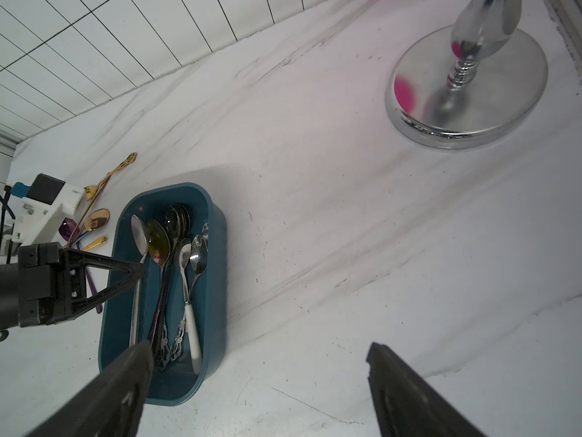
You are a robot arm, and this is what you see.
Going by depth from the camera, is the silver spoon at (139, 233) the nearer one relative to the storage box at (216, 287)? True or false? False.
Going by depth from the camera, is pixel (542, 271) the nearer one relative to pixel (355, 68)? True or false? True.
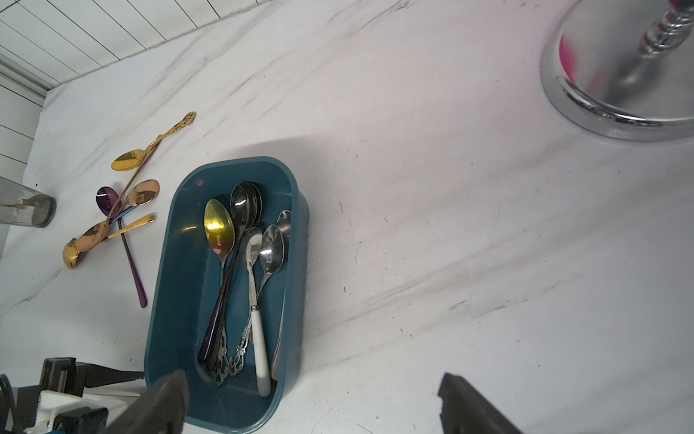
Going by depth from the camera, is pixel (415, 378) the nearer one relative to the dark teal storage box at (179, 289)? True or false? True.
Going by depth from the camera, is pixel (555, 302) the nearer one relative to pixel (246, 167)? True or false? True.
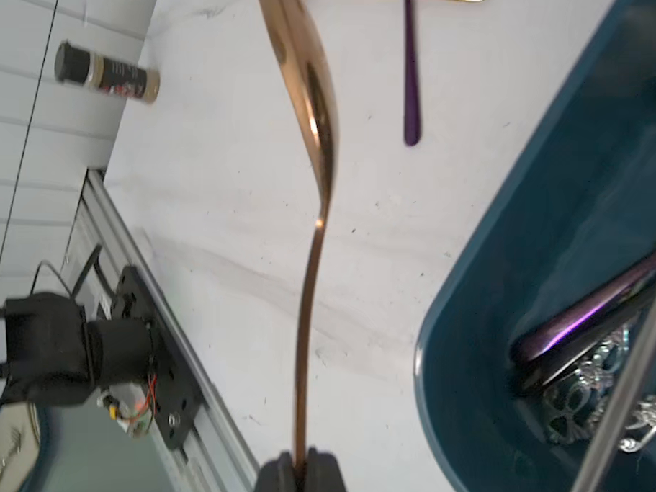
Going by depth from the camera, is pixel (57, 385) the nearer one relative to pixel (601, 46)? True or false? False.
Going by depth from the camera, is pixel (172, 242) the nearer one relative to pixel (104, 150)? True or false? True.
